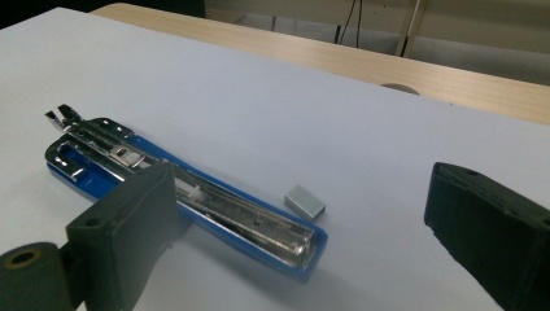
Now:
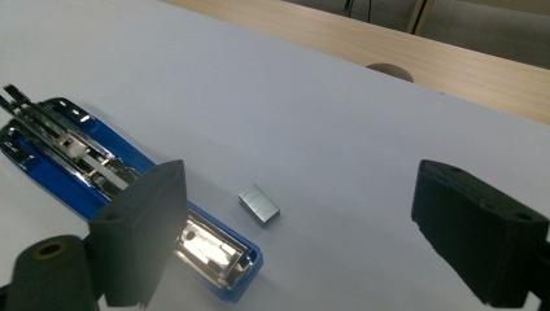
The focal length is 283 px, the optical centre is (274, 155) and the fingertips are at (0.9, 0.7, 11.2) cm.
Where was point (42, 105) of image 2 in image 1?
[91, 122]
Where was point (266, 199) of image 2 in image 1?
[311, 197]
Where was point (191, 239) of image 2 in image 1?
[257, 226]
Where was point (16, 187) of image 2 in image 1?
[63, 200]
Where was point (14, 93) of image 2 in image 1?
[66, 112]
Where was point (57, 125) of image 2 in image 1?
[108, 138]
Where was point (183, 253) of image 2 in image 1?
[252, 240]
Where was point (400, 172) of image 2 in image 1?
[423, 172]
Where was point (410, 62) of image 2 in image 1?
[412, 81]
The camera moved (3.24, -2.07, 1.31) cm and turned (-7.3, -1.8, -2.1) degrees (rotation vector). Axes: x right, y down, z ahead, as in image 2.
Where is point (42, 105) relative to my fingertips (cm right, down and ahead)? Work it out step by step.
Match in image 1: (91, 122)
Lens distortion: small
Corrected for the turn = (91, 122) rotated by (7.3, 1.8, 2.1) degrees = (101, 79)
Disparity in x = 101 − 42 = 59 px
Pixels from centre = 101 − 274 = -173 px
Depth = (focal length × move right − pixels from centre × move ahead) ÷ disparity = (283 × 3.24 − (-173) × 1.31) ÷ 59 = (916.92 − (-226.63)) ÷ 59 = 1143.55 ÷ 59 = 19.4 cm
Right of the camera ≈ -16.1 cm
Down from the camera ≈ -3.4 cm
Offset = (right, down, depth) − fingertips = (-16.1, -3.4, 19.4) − (0.9, 0.7, 11.2) = (-17.0, -4.1, 8.2) cm
Between the fingers? no
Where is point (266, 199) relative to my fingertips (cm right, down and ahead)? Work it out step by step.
Match in image 1: (311, 197)
Lens distortion: small
Corrected for the turn = (311, 197) rotated by (7.3, 1.8, 2.1) degrees = (319, 162)
Disparity in x = 319 − 266 = 53 px
Pixels from centre = 319 − 274 = 45 px
Depth = (focal length × move right − pixels from centre × move ahead) ÷ disparity = (283 × 3.24 − 45 × 1.31) ÷ 53 = (916.92 − 58.95) ÷ 53 = 857.97 ÷ 53 = 16.2 cm
Right of the camera = (x − centre x) × depth ÷ focal length = (266 − 274) × 16.2 ÷ 283 = -0.5 cm
Down from the camera = (y − centre y) × depth ÷ focal length = (199 − 155) × 16.2 ÷ 283 = 2.5 cm
Offset = (right, down, depth) − fingertips = (-0.5, 2.5, 16.2) − (0.9, 0.7, 11.2) = (-1.4, 1.8, 5.0) cm
Between the fingers? no
